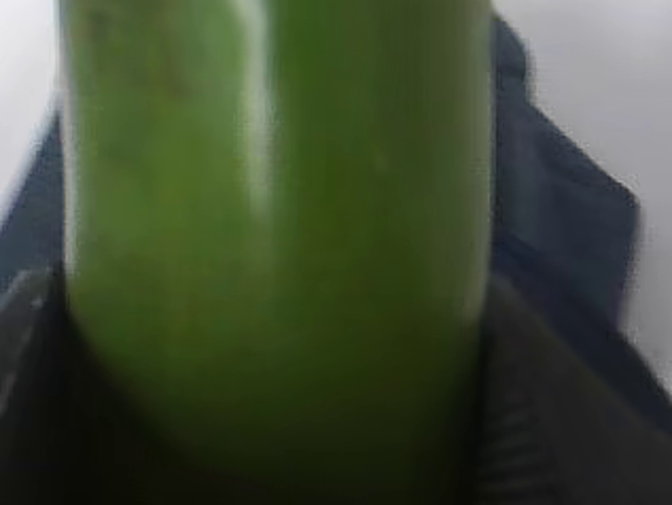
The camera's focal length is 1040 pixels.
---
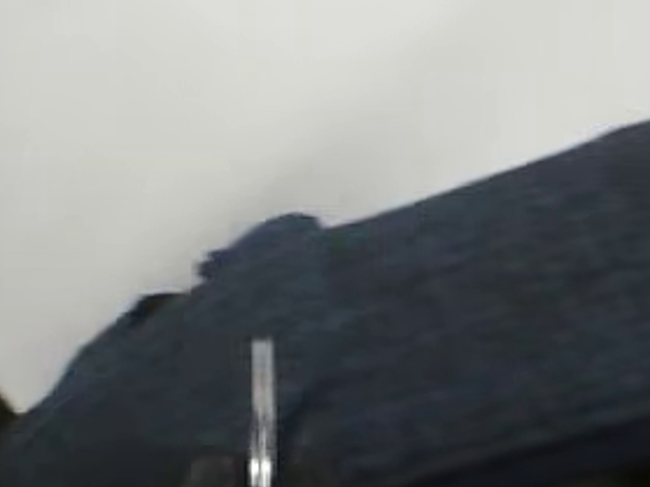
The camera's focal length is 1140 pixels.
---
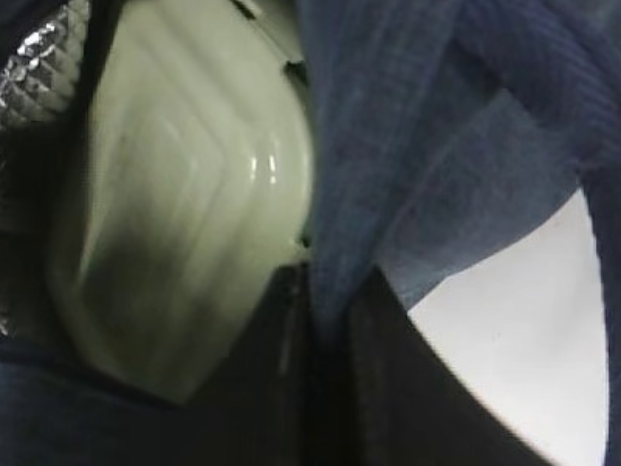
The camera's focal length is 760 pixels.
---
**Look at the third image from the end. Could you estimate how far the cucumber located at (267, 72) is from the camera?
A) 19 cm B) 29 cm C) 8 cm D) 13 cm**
C)

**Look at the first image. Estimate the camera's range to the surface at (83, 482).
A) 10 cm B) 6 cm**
A)

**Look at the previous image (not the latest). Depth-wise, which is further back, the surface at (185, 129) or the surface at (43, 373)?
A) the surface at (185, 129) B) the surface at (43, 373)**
A)

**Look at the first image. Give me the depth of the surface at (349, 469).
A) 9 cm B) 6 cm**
A)

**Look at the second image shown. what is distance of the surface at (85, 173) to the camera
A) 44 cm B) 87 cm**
A)

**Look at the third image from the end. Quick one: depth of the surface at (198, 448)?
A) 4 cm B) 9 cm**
B)

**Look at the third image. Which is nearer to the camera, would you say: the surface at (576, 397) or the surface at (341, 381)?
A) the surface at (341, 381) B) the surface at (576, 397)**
A)

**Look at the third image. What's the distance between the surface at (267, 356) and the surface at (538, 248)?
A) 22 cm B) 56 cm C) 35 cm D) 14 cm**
A)

